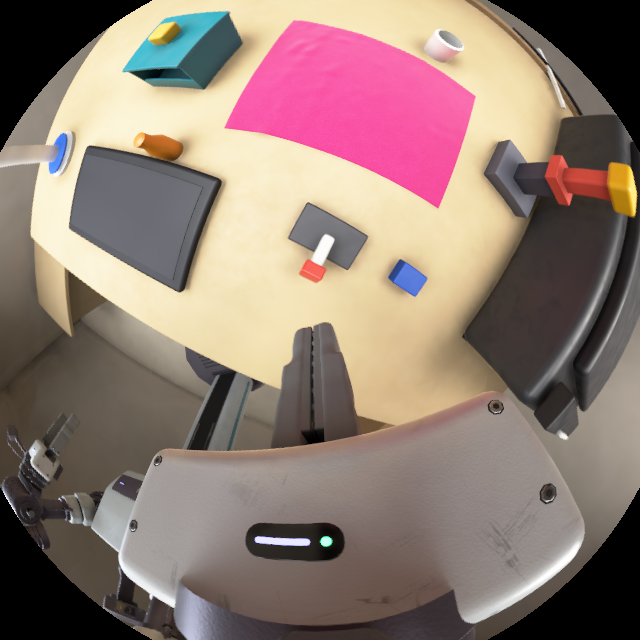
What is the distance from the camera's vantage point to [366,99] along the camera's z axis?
20.0 centimetres

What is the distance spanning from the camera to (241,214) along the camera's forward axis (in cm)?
28.3

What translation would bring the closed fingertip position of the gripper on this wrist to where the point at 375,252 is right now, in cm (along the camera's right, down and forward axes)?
(8.7, -10.8, 17.0)

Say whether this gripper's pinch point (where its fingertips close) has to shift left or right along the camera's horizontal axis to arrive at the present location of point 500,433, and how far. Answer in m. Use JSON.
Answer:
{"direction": "right", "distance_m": 0.039}

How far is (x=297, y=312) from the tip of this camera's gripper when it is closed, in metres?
0.22

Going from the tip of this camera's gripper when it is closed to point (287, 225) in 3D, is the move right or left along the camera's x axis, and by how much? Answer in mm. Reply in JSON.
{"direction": "left", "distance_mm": 45}

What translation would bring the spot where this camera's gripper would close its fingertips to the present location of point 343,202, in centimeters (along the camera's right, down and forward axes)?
(3.6, -17.3, 13.5)

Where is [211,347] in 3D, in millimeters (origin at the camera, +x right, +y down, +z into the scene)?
(-212, 54, 387)

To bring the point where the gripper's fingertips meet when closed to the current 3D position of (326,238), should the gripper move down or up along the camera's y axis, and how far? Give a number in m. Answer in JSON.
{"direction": "up", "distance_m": 0.110}

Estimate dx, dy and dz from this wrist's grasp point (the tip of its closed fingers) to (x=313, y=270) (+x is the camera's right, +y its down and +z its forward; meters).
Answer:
(-0.006, -0.064, 0.114)

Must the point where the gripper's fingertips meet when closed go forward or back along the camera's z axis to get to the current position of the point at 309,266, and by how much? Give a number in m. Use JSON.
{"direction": "forward", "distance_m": 0.112}

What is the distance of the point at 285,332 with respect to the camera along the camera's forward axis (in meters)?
0.38

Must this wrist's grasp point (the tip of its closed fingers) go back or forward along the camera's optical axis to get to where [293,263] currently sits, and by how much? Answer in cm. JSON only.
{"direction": "forward", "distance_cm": 17.6}

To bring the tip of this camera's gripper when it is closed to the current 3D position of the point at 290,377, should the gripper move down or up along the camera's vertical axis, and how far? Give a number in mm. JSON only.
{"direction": "down", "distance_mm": 20}

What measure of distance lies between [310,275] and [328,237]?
59 millimetres

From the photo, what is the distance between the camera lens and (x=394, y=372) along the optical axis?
1.402 ft

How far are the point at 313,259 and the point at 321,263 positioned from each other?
0.037ft

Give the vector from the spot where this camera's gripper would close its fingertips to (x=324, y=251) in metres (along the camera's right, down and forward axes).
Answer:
(0.008, -0.091, 0.123)

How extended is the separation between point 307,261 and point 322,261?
2.1 centimetres

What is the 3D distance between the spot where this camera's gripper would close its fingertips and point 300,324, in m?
0.23
